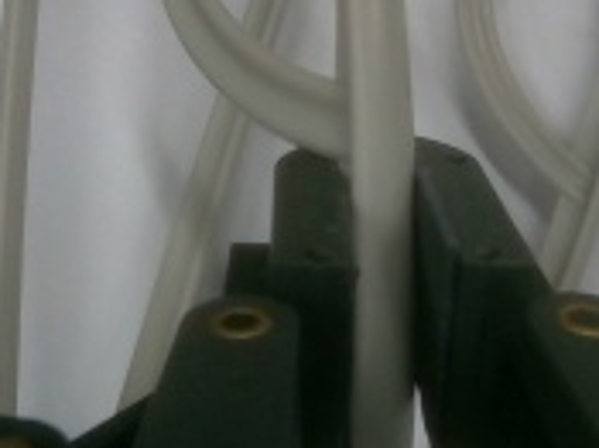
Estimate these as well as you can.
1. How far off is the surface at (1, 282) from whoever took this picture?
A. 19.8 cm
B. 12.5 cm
A
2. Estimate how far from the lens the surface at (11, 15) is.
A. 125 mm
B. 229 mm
B
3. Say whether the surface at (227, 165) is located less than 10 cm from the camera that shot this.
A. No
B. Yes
A
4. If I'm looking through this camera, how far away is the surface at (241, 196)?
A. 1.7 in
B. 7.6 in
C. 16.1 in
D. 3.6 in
B
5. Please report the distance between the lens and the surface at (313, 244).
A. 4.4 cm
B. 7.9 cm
B
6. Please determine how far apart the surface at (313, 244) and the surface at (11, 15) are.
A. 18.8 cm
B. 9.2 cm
A
